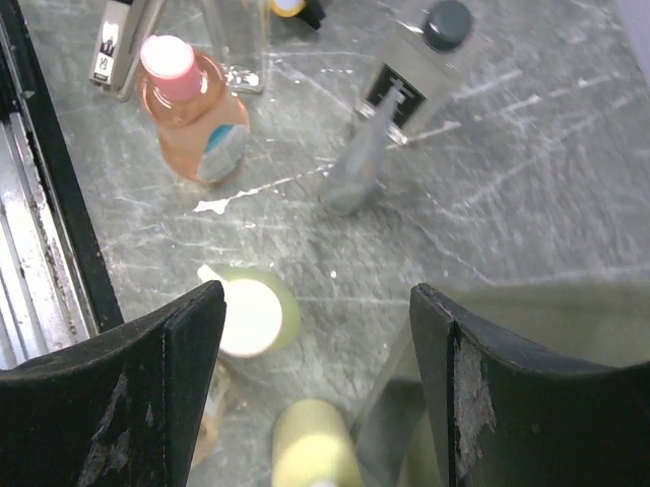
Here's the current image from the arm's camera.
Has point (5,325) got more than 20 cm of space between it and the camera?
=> yes
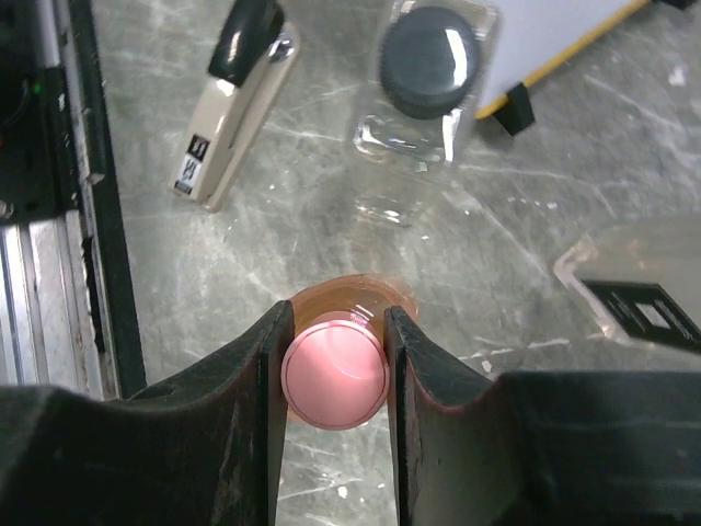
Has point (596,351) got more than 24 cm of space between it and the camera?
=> yes
